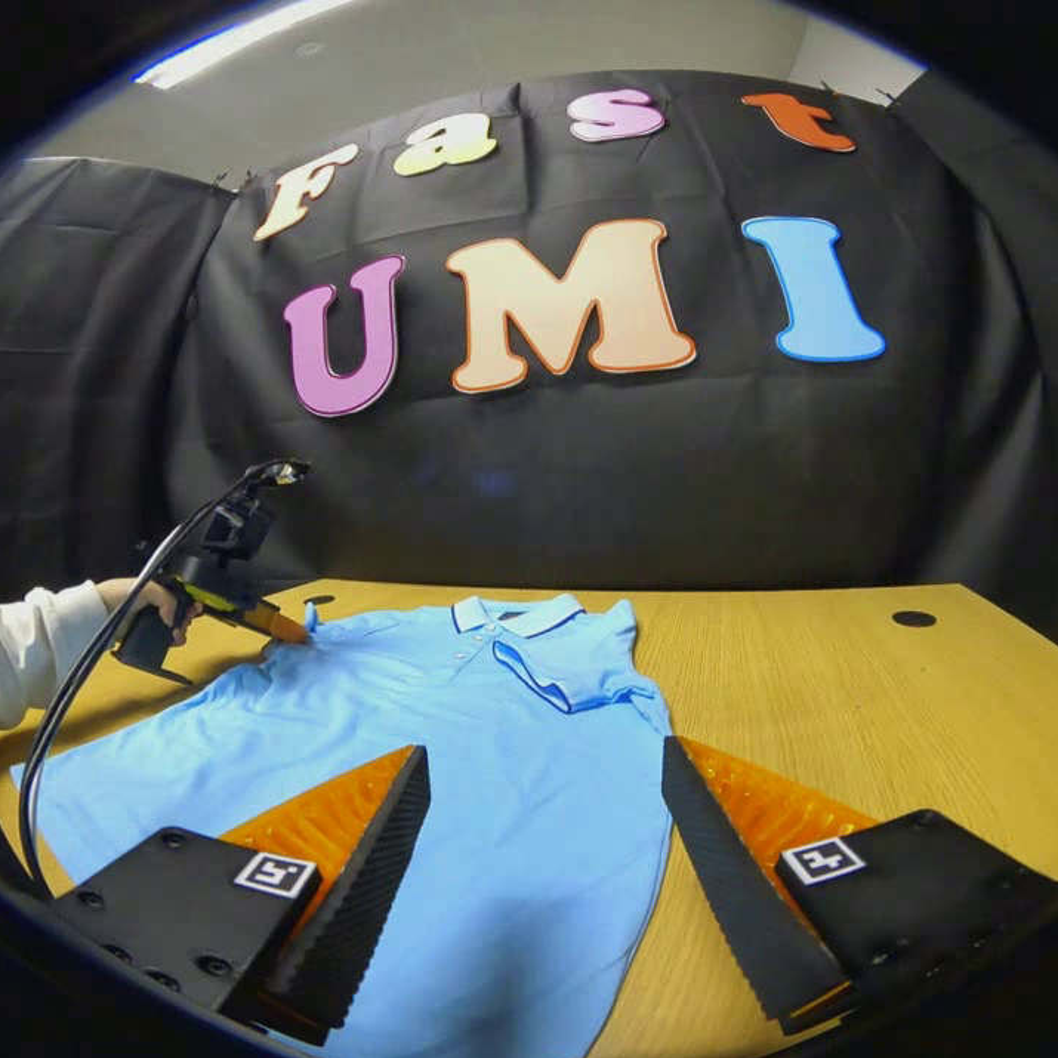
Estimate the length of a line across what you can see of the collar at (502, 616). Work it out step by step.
True size ≈ 15.2 cm
Edges: (453, 618), (577, 614)
Size in the image = √((577 − 453)² + (618 − 614)²) = 124 px
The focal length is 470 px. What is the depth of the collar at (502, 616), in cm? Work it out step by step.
Distance = focal length × true size / size in the image = 470 × 15.2 / 124 = 57.6 cm
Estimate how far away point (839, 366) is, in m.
0.53
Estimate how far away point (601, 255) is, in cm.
59.8
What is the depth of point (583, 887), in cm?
18.3
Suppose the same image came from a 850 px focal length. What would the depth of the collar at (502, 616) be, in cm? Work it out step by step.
Distance = focal length × true size / size in the image = 850 × 15.2 / 124 = 104.2 cm
